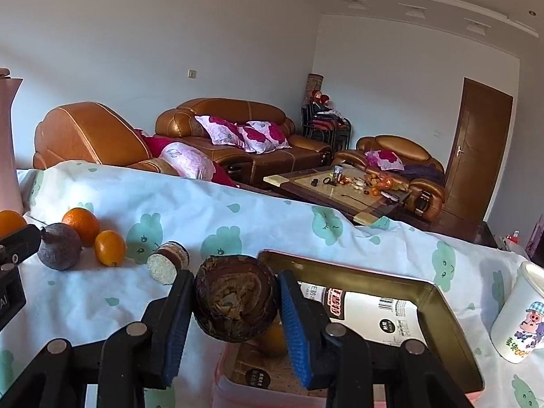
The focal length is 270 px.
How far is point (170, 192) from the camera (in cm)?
32.8
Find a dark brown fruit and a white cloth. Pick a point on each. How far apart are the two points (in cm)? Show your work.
Dark brown fruit: at (236, 288), depth ≈ 10.4 cm
White cloth: at (80, 304), depth ≈ 20.6 cm
Difference across the image ≈ 14.9 cm
Depth difference = 20.6 − 10.4 = 10.2 cm
Distance = √(difference across the image² + depth difference²) = √(14.9² + 10.2²) = 18.1 cm
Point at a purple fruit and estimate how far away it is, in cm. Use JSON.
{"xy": [61, 246], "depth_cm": 22.5}
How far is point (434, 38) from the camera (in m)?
2.73
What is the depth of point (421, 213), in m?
2.70
